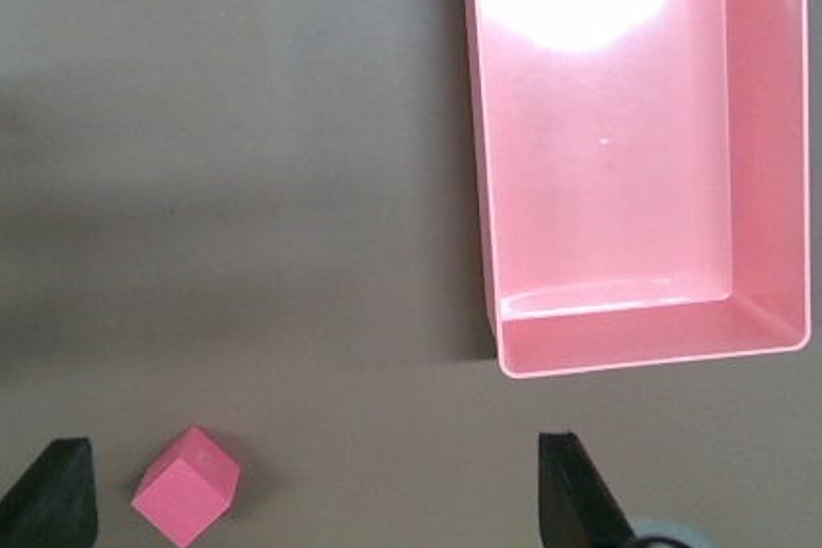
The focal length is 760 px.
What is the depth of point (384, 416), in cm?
68.1
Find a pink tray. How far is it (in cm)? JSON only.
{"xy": [641, 61], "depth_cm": 64.0}
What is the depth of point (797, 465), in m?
0.697
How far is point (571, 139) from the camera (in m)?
0.648
